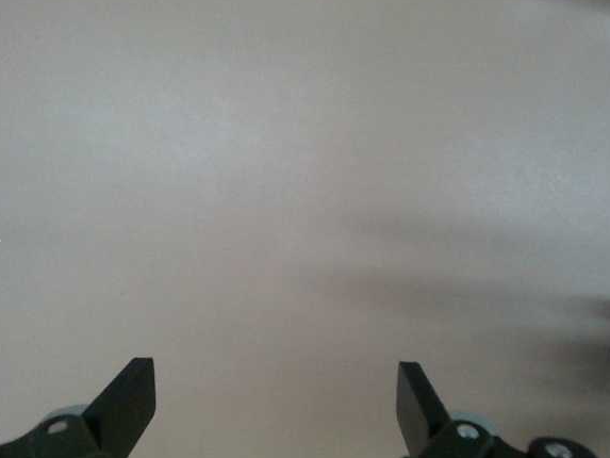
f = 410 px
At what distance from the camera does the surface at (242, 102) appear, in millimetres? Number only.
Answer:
589
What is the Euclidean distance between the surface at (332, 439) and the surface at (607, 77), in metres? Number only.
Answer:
0.666
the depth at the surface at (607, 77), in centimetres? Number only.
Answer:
57.9
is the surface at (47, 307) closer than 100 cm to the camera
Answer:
yep
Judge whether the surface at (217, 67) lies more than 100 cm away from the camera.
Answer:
nope
